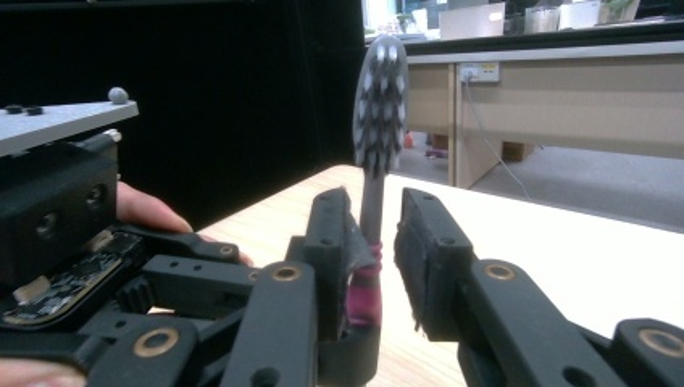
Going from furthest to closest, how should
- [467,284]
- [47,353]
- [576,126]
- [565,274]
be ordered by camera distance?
[576,126] > [565,274] > [47,353] > [467,284]

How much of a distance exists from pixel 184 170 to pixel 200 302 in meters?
1.273

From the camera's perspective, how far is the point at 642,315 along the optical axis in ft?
0.930

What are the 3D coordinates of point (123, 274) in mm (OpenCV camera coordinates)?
(-83, 31, 132)

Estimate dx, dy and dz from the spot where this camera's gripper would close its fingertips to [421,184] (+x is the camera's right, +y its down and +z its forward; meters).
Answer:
(0.119, -0.021, 0.448)

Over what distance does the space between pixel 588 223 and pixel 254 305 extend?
45.9 centimetres

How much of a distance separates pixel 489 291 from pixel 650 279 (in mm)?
363

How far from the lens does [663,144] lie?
3.960ft

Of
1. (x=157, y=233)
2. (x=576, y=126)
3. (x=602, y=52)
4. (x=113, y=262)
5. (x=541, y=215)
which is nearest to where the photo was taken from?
(x=113, y=262)

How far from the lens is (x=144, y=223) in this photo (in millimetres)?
155

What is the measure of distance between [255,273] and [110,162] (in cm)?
7.4

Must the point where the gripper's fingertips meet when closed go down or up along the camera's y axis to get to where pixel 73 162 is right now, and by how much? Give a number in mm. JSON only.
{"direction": "up", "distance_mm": 18}

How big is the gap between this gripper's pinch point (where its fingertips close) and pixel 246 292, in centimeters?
5.6

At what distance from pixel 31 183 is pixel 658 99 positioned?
1600 millimetres

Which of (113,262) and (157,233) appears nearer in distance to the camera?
(113,262)

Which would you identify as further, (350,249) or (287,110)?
(287,110)

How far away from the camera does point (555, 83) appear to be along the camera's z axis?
1.345 meters

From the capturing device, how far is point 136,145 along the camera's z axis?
115.4 cm

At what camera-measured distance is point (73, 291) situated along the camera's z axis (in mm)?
117

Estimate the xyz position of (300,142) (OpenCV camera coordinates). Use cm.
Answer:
(-18.7, -23.5, 161.3)

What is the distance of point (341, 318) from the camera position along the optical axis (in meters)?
0.079

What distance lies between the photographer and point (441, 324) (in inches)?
3.10

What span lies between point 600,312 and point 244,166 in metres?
1.346

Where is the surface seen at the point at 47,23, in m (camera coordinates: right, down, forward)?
(-0.795, -0.462, 0.944)

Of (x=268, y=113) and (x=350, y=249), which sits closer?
(x=350, y=249)

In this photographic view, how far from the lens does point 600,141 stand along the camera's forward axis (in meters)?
1.327

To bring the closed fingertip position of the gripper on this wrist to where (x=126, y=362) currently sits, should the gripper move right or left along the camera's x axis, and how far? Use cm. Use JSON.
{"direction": "left", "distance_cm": 4.0}
